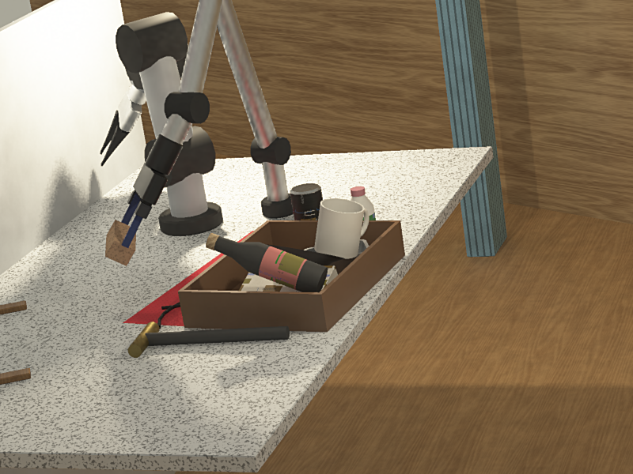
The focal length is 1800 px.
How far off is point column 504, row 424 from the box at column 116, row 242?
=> 1.54 m
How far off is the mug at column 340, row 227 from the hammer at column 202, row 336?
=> 0.36 m
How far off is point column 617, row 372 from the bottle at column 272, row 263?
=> 1.84 m
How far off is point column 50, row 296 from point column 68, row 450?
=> 0.80 m
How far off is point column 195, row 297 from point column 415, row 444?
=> 1.43 m
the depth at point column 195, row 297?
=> 3.40 m
